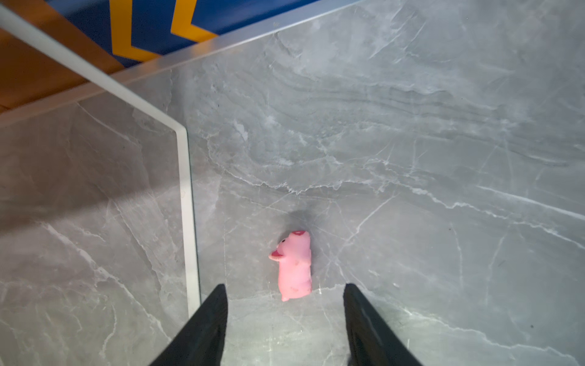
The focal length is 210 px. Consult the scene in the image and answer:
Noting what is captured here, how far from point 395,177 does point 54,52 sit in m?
0.242

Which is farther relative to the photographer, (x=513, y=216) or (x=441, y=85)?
(x=441, y=85)

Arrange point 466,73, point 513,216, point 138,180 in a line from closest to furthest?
point 513,216 < point 466,73 < point 138,180

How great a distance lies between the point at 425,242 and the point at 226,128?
20.4 centimetres

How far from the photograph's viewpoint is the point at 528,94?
0.559 ft

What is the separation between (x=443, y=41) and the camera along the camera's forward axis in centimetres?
19.2

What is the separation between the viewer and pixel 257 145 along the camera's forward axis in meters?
0.205

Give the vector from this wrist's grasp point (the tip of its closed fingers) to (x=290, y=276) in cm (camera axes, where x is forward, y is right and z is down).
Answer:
(5.4, 0.5, 1.7)

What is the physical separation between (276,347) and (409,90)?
0.781 feet

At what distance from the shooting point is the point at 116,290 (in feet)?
0.658

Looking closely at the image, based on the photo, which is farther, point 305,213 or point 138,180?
point 138,180

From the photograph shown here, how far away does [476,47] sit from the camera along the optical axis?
18.6 cm

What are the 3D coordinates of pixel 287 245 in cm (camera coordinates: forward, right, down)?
(15.4, 0.1, 4.8)

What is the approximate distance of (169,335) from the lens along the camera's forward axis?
183 millimetres

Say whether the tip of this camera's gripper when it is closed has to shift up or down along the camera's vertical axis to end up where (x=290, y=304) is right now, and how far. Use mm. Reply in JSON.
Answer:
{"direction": "down", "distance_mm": 49}

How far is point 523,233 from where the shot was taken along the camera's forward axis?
0.499 feet

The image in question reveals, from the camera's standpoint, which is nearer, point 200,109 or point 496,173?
point 496,173

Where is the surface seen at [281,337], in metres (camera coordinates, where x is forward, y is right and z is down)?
(0.167, -0.003, 0.123)

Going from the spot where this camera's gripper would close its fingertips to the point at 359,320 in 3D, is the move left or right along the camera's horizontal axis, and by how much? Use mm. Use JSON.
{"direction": "right", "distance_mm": 28}

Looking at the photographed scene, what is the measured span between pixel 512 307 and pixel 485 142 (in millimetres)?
115

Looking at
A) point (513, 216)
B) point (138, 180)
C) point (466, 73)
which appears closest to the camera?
point (513, 216)

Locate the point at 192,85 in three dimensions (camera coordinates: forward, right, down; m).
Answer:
(0.234, -0.106, -0.097)

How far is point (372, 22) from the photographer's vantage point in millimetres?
210

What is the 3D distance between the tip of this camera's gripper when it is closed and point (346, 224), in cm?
9.8

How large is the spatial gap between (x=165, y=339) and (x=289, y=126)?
21.4 centimetres

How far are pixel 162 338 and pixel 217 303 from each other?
0.519 feet

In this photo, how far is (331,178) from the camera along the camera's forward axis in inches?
7.29
